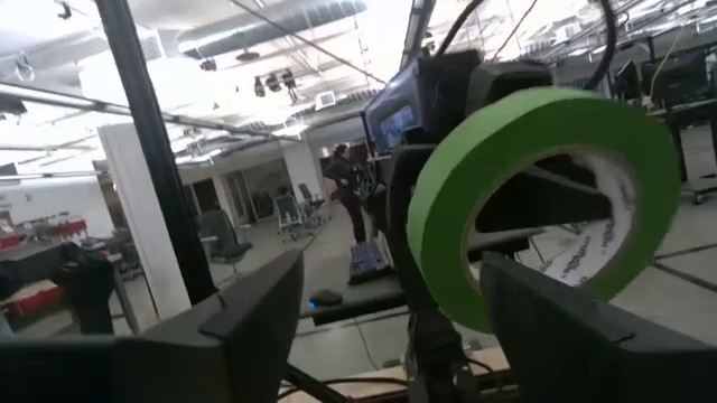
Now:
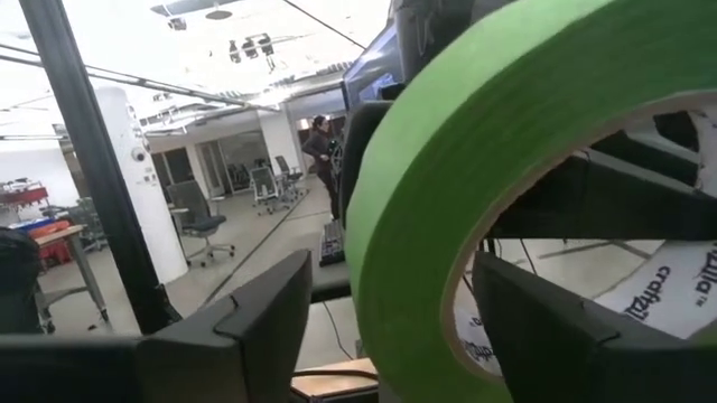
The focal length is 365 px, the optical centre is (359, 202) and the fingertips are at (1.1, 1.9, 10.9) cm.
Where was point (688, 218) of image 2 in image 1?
[592, 206]
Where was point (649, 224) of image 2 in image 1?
[570, 212]
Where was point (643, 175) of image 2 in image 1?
[565, 182]
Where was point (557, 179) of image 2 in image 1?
[519, 188]
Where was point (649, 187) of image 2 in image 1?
[568, 190]
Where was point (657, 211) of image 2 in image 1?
[571, 207]
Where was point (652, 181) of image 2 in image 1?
[571, 186]
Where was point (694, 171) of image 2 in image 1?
[593, 180]
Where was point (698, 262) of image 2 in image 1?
[602, 230]
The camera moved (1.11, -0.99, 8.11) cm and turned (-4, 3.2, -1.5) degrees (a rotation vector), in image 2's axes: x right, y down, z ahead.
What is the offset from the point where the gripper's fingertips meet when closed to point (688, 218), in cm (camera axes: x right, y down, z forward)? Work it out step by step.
Same point in image 1: (592, 206)
Lens distortion: small
Without the rotation = (592, 206) rotated by (4, -3.2, 1.5) degrees = (565, 186)
Disparity in x = 565 - 688 = -123 px
Pixels from centre = 565 - 359 = 206 px
Depth = (focal length · move right - pixels from centre · move ahead) / disparity = (365 · 1.11 - 206 · 8.11) / (-123) = (405.15 - 1670.66) / (-123) = -1265.51 / (-123) = 10.3 cm
Right of the camera = (x - centre x) · depth / focal length = (688 - 359) · 10.3 / 365 = 9.3 cm
Down from the camera = (y - centre y) · depth / focal length = (218 - 202) · 10.3 / 365 = 0.5 cm
Offset = (right, down, depth) - fingertips = (9.3, 0.5, 10.3) - (1.1, 1.9, 10.9) = (8.2, -1.4, -0.6) cm
Would closing now pinch that exact spot? no
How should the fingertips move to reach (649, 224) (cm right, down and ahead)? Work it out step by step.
Same point in image 1: (570, 212)
Lens distortion: small
Without the rotation = (570, 212) rotated by (4, -3.2, 1.5) degrees = (544, 192)
Disparity in x = 544 - 649 = -105 px
Pixels from centre = 544 - 359 = 185 px
Depth = (focal length · move right - pixels from centre · move ahead) / disparity = (365 · 1.11 - 185 · 8.11) / (-105) = (405.15 - 1500.35) / (-105) = -1095.2 / (-105) = 10.4 cm
Right of the camera = (x - centre x) · depth / focal length = (649 - 359) · 10.4 / 365 = 8.3 cm
Down from the camera = (y - centre y) · depth / focal length = (224 - 202) · 10.4 / 365 = 0.6 cm
Offset = (right, down, depth) - fingertips = (8.3, 0.6, 10.4) - (1.1, 1.9, 10.9) = (7.2, -1.3, -0.5) cm
Would closing now pinch that exact spot? no
